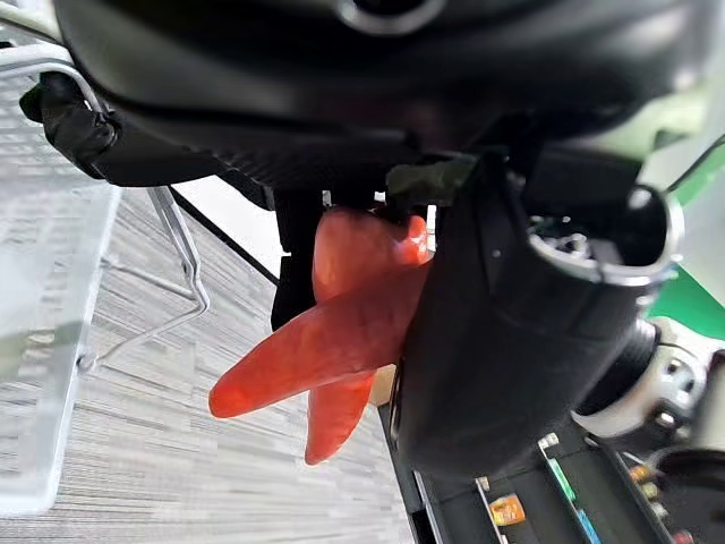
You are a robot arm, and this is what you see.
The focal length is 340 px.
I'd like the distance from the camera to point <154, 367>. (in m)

Approximately 0.996 metres

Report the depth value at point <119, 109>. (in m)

Approximately 0.053 metres

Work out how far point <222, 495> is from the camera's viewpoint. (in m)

Approximately 1.014 metres

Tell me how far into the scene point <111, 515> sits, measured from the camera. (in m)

Approximately 0.725 metres

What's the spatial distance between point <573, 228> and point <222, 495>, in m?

Approximately 1.247 metres

